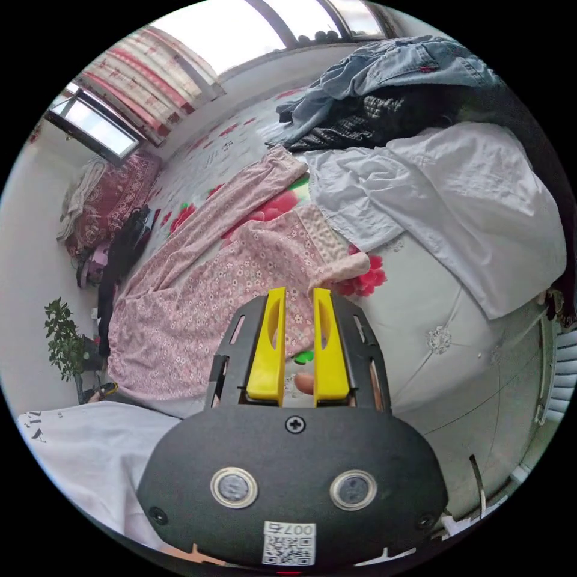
> Could you estimate how far pixel (x=419, y=284) is from the camera? Roughly is fine.
~20 centimeters
> Check whether the distance from the camera to pixel (x=279, y=213) exceeds 16 centimeters. Yes or no?
yes
> Can you tell how far pixel (x=293, y=238) is from the camera? Roughly is fine.
~29 centimeters
> Out of pixel (x=203, y=194) and pixel (x=181, y=339), which is closer in?
pixel (x=181, y=339)
